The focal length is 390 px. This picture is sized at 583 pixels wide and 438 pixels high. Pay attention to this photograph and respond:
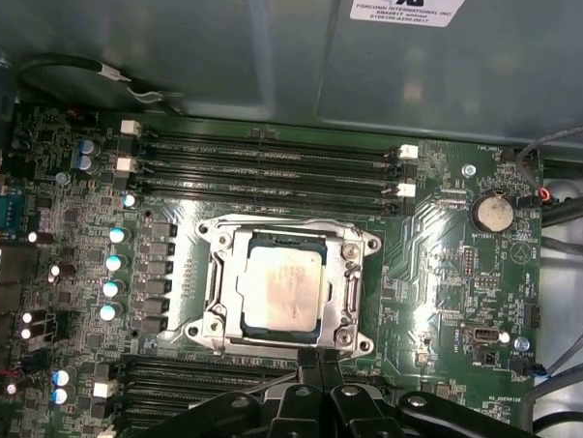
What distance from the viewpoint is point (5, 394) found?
0.205 meters

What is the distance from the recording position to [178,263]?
0.211m

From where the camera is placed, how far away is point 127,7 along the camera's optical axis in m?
0.126

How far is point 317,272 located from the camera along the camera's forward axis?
0.204 meters

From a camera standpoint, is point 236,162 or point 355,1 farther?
point 236,162

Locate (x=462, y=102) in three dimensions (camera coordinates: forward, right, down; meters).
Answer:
(0.171, 0.077, -0.053)

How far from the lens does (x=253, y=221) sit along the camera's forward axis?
209 millimetres

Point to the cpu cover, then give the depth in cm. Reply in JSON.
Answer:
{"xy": [287, 237], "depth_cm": 21.2}

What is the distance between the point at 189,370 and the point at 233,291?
0.162 ft

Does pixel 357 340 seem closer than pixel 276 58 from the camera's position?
No

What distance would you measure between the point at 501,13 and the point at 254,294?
0.158 metres

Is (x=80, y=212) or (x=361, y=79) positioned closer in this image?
(x=361, y=79)

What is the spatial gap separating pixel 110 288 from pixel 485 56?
200 mm

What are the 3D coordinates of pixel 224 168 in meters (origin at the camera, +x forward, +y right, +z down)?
(0.214, -0.037, -0.028)

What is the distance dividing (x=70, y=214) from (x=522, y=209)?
0.835 feet

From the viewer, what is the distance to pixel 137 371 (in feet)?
0.669

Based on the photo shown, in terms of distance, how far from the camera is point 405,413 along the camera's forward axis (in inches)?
4.06

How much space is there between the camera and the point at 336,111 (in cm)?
19.8
